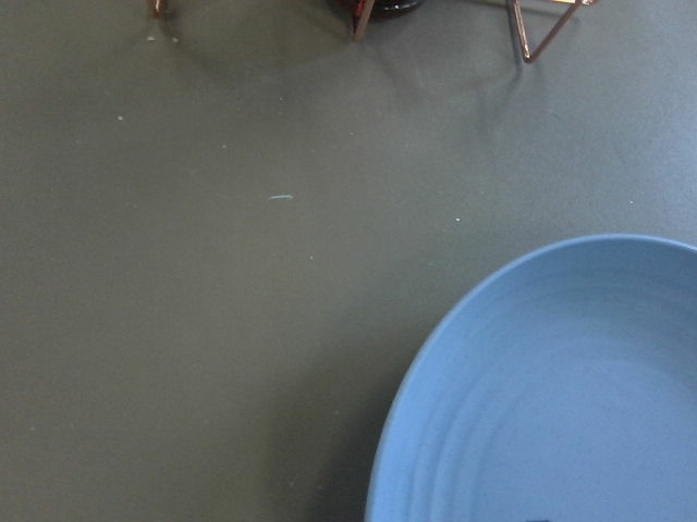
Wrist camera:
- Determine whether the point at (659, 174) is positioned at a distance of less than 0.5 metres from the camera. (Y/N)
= Y.
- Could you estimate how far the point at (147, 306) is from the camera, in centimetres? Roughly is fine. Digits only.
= 18
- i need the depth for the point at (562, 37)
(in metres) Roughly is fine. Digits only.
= 0.27
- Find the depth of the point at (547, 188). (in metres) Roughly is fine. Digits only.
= 0.24
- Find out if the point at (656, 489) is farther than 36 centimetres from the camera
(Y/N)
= N.
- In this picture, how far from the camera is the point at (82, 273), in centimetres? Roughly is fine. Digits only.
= 18
